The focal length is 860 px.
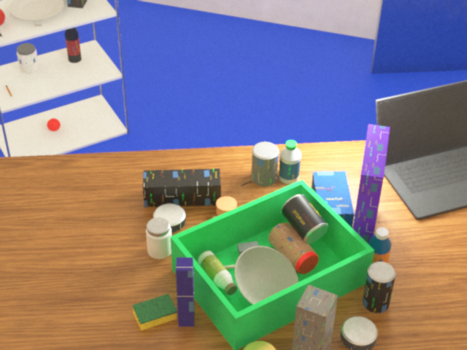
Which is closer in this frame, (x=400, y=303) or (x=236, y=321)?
(x=236, y=321)

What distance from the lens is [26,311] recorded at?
210.1 cm

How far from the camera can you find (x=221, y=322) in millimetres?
2031

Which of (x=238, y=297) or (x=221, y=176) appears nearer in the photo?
(x=238, y=297)

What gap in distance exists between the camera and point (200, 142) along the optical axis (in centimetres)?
395.8

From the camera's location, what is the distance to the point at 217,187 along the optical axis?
92.13 inches

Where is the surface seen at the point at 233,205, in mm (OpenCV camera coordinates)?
(1, 84, 2340)

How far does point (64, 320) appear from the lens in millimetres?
2083

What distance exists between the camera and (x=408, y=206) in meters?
2.375

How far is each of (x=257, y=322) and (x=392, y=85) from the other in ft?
8.343

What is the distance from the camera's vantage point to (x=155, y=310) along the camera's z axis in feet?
6.797

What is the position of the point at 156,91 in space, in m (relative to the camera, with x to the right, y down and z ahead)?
(-0.378, -0.410, 4.244)

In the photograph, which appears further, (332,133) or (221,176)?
(332,133)

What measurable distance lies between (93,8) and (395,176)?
66.68 inches

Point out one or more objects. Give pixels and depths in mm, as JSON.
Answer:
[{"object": "box", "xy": [335, 192], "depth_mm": 2345}]

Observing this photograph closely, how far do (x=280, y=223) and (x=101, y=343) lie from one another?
23.29 inches

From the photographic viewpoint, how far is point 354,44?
4572 millimetres

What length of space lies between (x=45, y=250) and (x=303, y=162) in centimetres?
78.1
